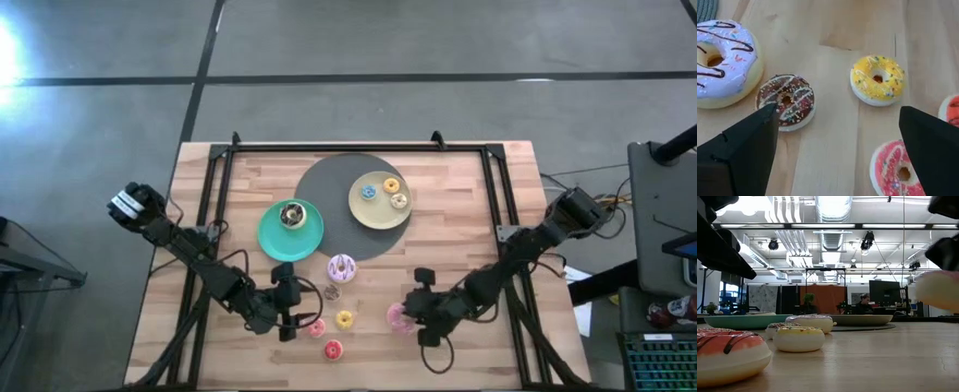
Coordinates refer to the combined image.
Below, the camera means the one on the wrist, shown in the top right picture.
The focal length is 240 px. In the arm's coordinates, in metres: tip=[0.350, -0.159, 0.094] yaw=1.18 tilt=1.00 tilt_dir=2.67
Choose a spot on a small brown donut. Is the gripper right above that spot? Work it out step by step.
Small brown donut: pixel (789, 99)
Going straight down, the gripper lands at: (821, 168)
Gap right in the image ≈ -0.027 m
Gap up in the image ≈ 0.046 m
Image right, in the arm's axes = (cos(yaw), sin(yaw)) = (cos(1.18), sin(1.18)) = (0.381, 0.925)
Image up, in the arm's axes = (-sin(yaw), cos(yaw)) = (-0.925, 0.381)
Move = gap right * image right + gap up * image up = -0.027 * (0.381, 0.925) + 0.046 * (-0.925, 0.381) = (-0.053, -0.007) m
Target = tip + move = (0.350, -0.159) + (-0.053, -0.007) = (0.297, -0.166) m
Length of the move = sqrt((-0.053)^2 + (-0.007)^2) = 0.053 m
Lined up (within 0.02 m)? 0.053 >= 0.02, so no
